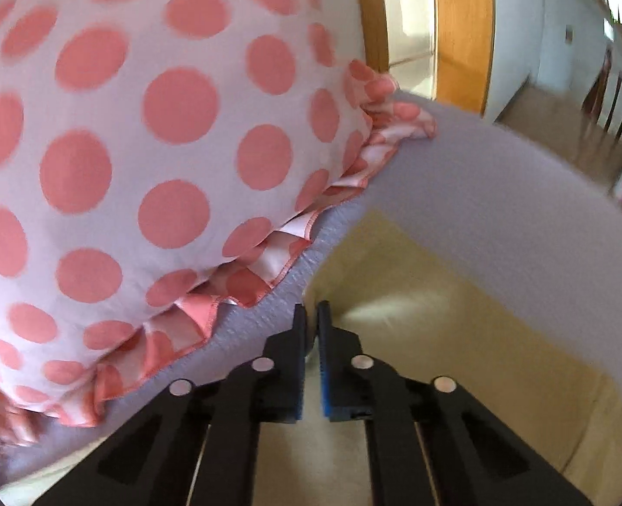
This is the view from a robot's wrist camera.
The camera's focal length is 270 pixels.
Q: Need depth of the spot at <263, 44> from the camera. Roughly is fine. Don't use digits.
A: Eighty-two millimetres.
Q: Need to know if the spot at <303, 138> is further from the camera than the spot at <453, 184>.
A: No.
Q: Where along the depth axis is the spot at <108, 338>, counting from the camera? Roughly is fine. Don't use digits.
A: Ninety-one millimetres.
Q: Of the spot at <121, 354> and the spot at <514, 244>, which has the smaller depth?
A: The spot at <121, 354>.
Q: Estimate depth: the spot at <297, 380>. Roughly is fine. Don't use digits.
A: Seventy-one millimetres.
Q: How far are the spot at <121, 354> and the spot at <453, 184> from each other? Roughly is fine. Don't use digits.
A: Two hundred twenty-six millimetres.
